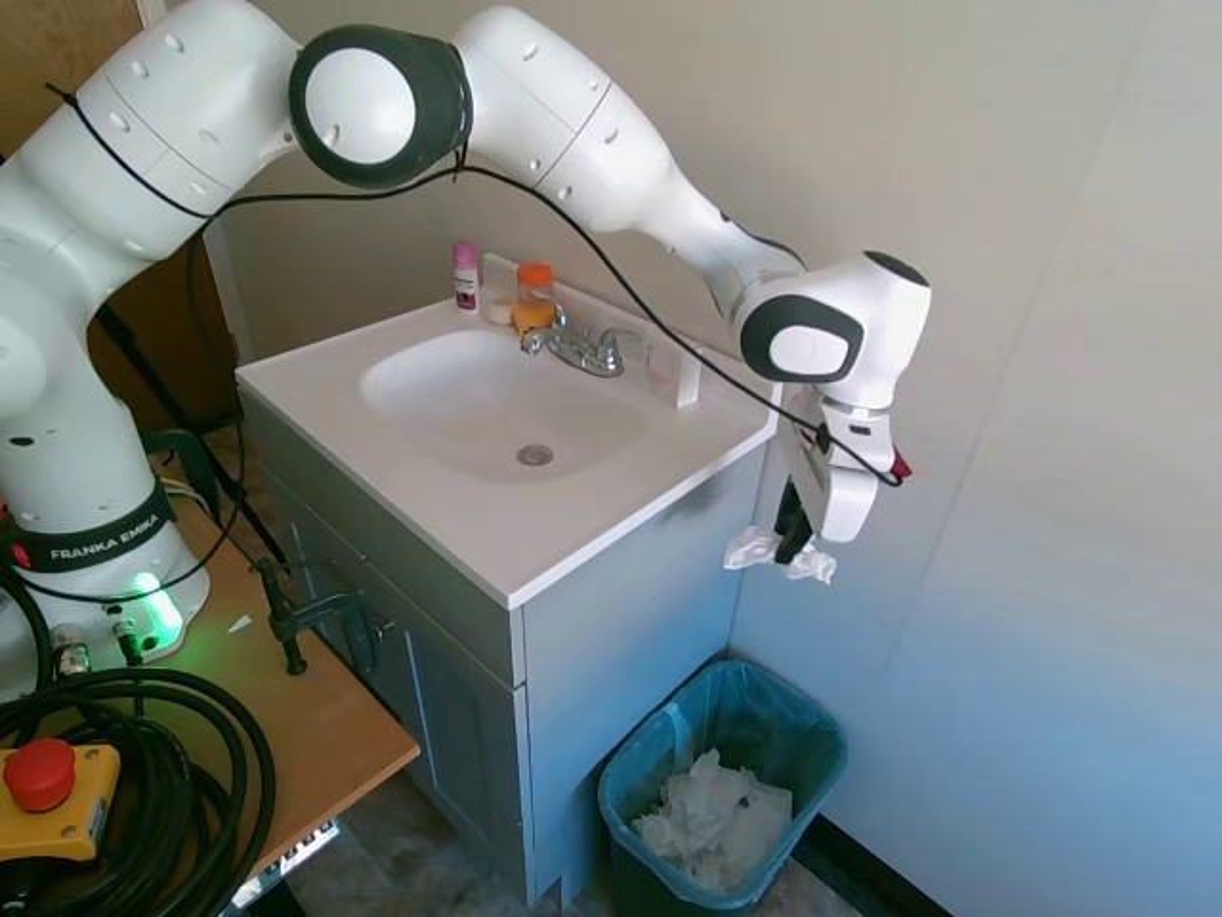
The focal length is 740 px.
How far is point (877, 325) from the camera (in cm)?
66.2
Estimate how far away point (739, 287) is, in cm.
69.9
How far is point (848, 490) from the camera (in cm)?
69.1
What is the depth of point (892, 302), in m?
0.65
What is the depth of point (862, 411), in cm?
70.5
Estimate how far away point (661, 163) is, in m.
0.58
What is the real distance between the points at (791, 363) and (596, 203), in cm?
22.2
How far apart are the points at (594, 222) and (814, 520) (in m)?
0.35
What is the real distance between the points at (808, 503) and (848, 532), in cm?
5.4
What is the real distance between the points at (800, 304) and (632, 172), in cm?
18.6
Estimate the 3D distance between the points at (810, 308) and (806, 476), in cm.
19.7
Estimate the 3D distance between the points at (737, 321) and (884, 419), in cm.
17.7
